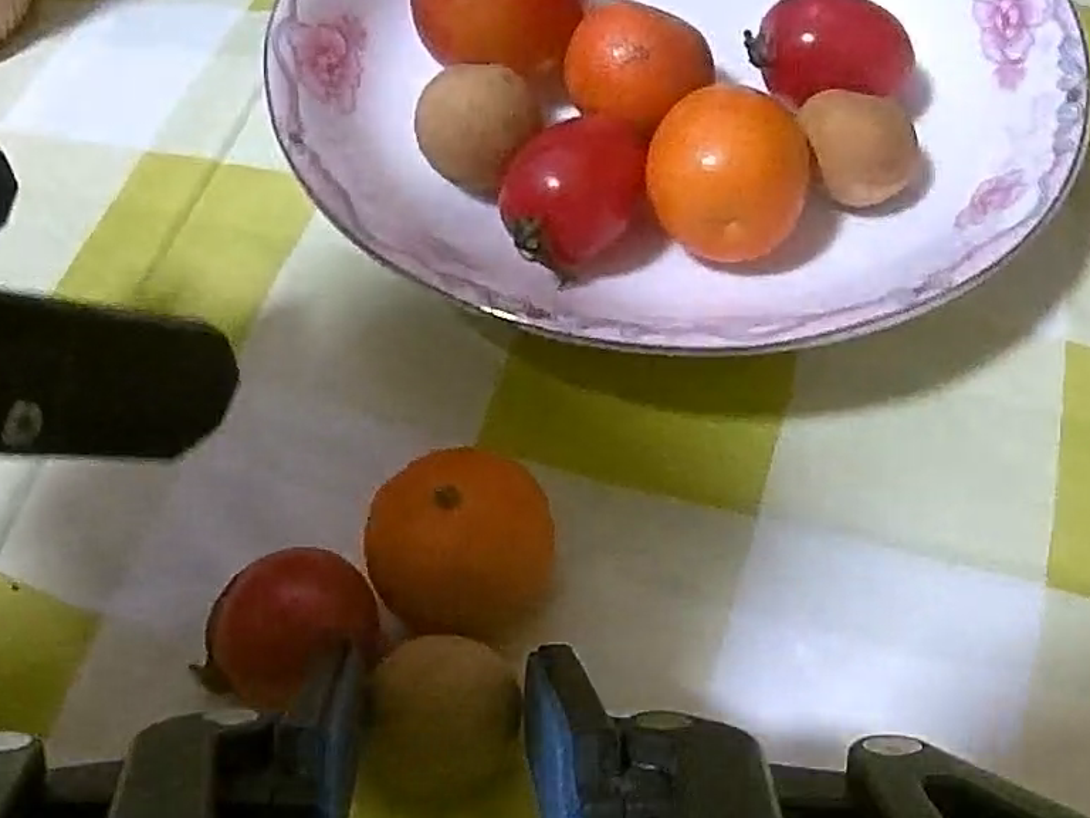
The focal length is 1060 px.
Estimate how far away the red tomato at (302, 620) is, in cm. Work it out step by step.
Real size: about 3.3 cm
Edge pixels: (203, 665), (372, 589)
Size in pixels = sqrt((372 - 203)^2 + (665 - 589)^2) = 185 px
Depth = focal length * real size / size in pixels = 1060 * 3.3 / 185 = 18.9 cm
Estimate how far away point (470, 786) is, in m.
0.17
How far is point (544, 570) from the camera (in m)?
0.18
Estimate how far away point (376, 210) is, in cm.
21.1
